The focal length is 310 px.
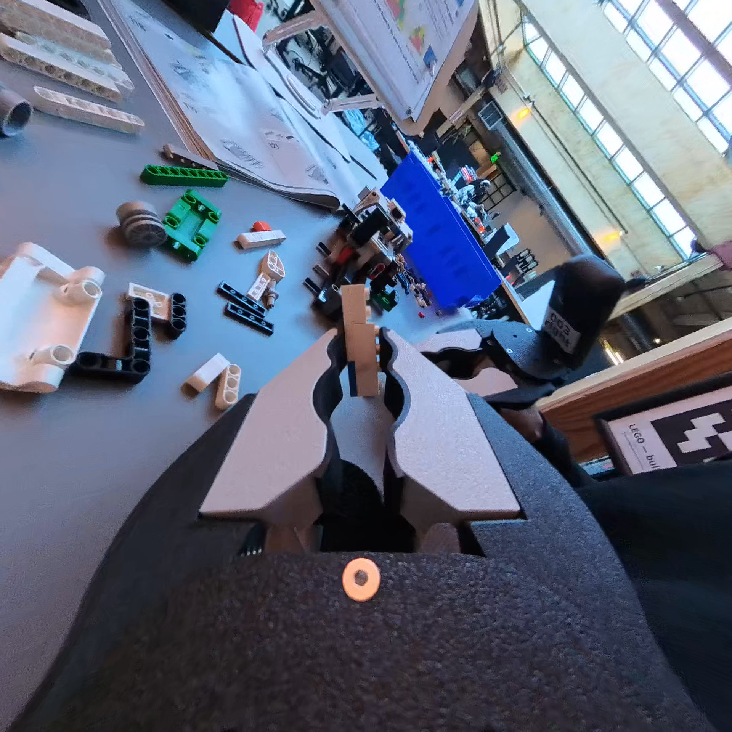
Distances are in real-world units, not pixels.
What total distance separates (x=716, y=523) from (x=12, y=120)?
48.3cm

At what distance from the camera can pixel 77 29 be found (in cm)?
17.3

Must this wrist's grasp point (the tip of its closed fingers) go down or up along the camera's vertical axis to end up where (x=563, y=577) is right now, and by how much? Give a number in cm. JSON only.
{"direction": "down", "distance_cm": 5.1}

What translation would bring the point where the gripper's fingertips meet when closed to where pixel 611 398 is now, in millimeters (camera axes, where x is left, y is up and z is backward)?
(-623, -97, -627)

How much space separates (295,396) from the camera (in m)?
0.094

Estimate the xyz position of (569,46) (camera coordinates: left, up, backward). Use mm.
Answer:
(-2760, 4325, -4160)

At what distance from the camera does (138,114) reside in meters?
0.208

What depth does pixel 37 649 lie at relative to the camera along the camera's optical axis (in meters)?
0.080

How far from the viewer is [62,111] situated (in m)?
0.160

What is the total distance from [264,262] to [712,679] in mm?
359

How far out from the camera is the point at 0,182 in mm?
126

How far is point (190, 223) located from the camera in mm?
192

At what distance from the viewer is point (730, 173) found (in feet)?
12.263

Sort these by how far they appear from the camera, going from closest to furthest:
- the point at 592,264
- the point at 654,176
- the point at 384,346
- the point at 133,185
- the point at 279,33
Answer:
1. the point at 384,346
2. the point at 133,185
3. the point at 592,264
4. the point at 279,33
5. the point at 654,176

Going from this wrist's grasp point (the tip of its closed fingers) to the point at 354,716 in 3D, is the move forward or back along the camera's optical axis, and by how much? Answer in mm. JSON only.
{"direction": "back", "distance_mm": 115}

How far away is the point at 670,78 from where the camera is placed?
4.258 metres

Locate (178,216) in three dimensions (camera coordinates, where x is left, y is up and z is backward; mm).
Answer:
(109, 87, -179)

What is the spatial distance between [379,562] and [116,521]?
3.99 inches

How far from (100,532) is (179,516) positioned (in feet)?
0.210

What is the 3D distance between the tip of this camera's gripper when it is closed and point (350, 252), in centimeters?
20.0

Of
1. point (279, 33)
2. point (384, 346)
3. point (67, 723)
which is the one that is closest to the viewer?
point (67, 723)

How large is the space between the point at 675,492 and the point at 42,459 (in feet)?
1.350

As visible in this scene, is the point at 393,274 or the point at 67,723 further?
the point at 393,274

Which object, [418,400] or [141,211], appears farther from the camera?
[141,211]

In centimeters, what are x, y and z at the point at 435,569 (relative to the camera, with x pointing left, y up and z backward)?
(-1.2, -3.4, -5.1)

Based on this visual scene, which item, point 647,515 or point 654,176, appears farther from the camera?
point 654,176

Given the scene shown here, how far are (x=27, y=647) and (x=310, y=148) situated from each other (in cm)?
49.7
